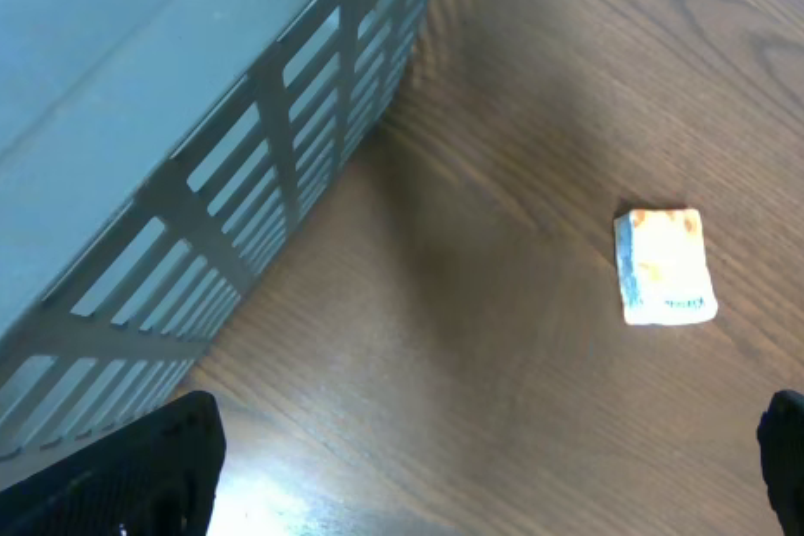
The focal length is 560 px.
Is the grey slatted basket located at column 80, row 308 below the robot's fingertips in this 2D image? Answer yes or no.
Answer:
No
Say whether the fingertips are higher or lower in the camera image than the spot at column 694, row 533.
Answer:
Higher
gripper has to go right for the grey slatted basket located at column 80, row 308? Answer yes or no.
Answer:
No
